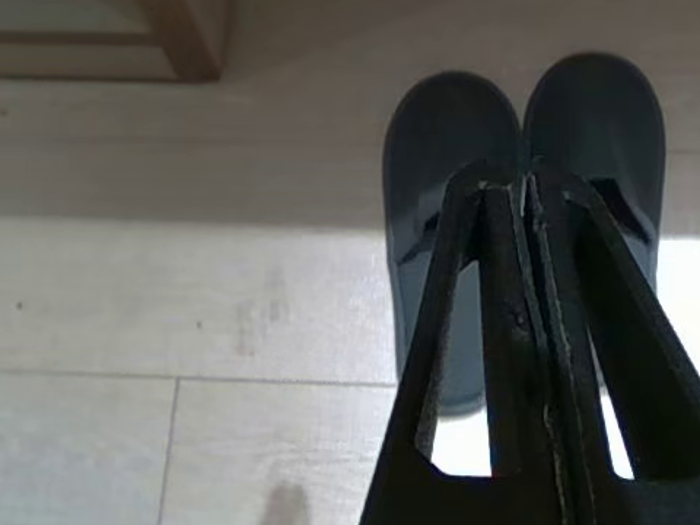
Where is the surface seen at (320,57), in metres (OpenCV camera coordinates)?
(-0.023, -0.173, 0.792)

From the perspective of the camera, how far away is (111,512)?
70.2 cm

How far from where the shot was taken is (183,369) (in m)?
0.729

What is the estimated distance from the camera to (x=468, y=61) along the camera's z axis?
30.48 inches

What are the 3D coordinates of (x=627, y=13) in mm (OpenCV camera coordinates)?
(236, -211, 768)

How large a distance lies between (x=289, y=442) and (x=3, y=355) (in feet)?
0.765

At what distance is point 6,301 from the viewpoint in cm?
76.4

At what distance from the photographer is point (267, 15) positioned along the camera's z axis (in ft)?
2.663

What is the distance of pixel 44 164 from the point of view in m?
0.796

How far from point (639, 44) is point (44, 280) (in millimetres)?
518

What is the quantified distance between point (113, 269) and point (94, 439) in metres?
0.132

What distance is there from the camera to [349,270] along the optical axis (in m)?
0.735

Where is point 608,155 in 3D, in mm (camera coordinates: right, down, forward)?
(190, -79, 671)

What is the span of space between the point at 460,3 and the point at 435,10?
0.022 m

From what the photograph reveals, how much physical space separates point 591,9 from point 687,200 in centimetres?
18.6

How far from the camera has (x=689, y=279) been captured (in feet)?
2.289

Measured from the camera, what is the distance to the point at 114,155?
79.0 cm

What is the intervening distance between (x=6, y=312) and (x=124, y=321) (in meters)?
0.095
